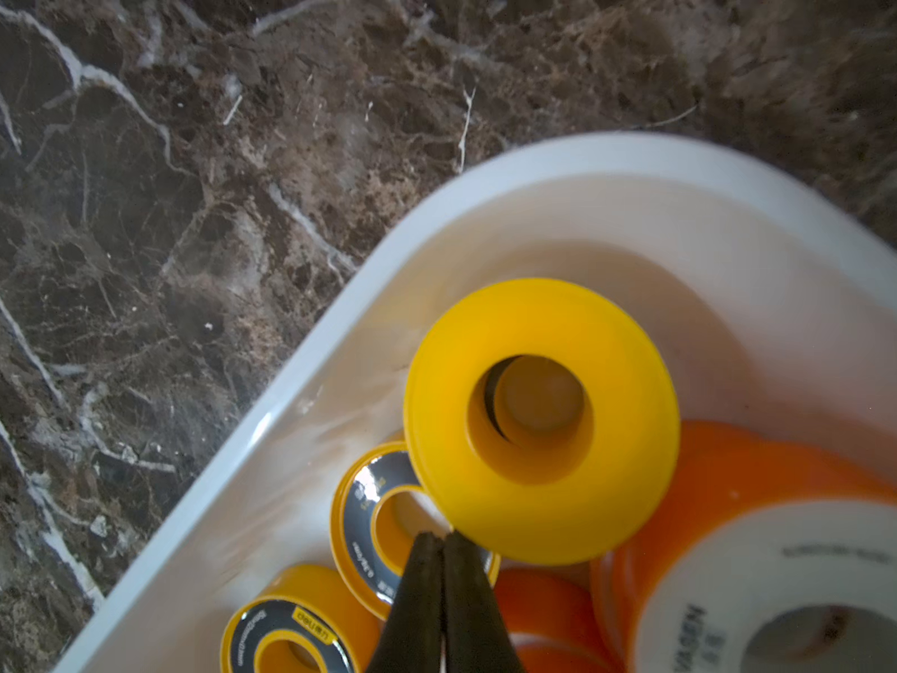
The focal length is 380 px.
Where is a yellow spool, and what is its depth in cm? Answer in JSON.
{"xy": [547, 496], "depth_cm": 8.1}
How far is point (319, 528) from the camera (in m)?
0.14
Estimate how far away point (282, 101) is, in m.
0.14
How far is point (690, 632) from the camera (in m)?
0.07
